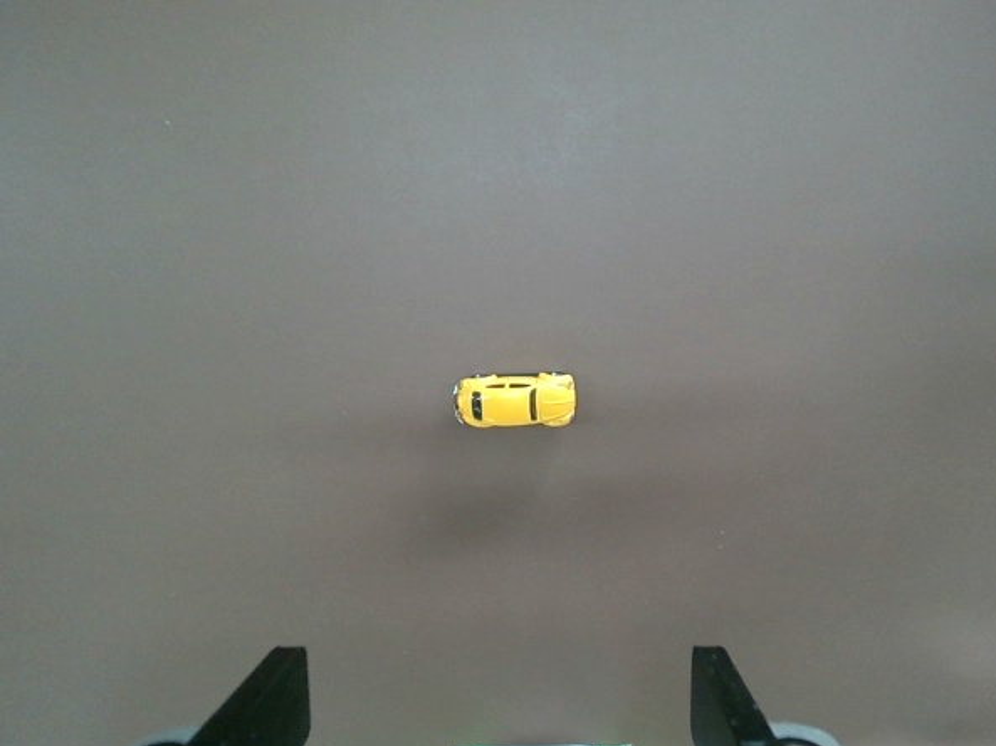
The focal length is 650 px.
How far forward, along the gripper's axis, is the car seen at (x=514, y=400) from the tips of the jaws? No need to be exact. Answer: 16 in
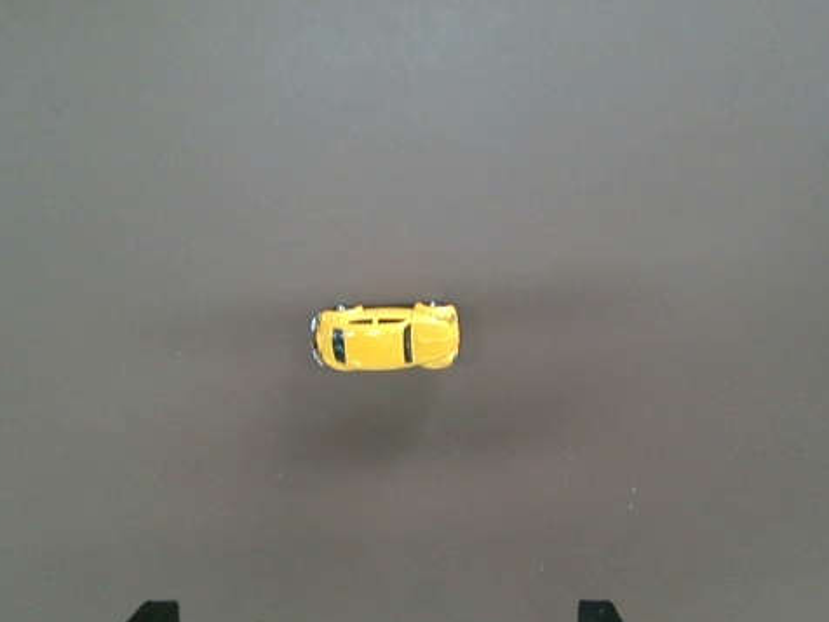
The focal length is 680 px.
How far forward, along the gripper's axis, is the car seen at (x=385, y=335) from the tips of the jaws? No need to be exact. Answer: 13 in
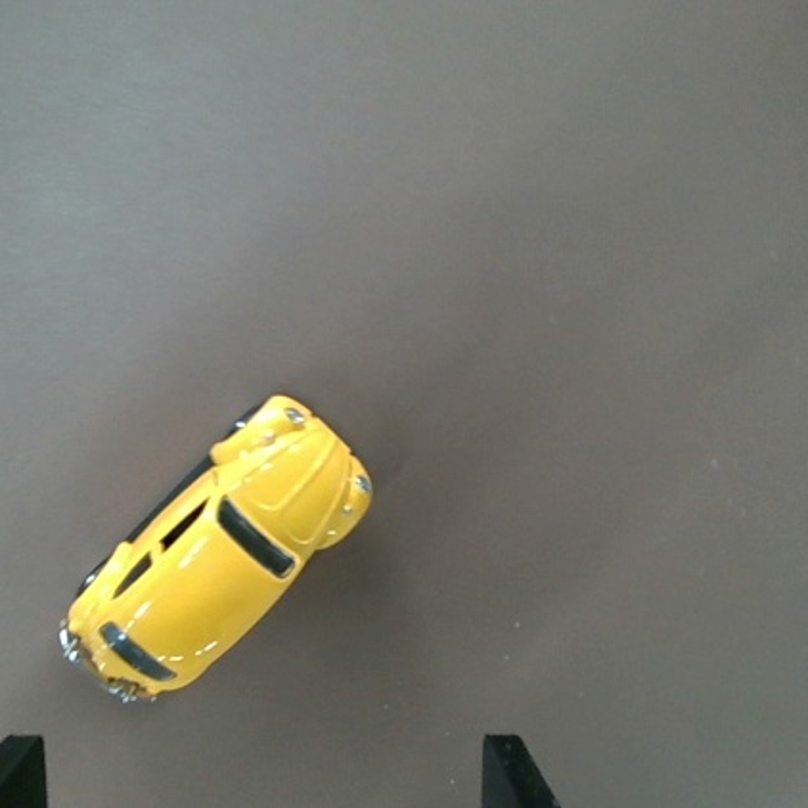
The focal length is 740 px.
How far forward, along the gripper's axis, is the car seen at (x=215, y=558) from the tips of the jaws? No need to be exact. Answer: 2 in
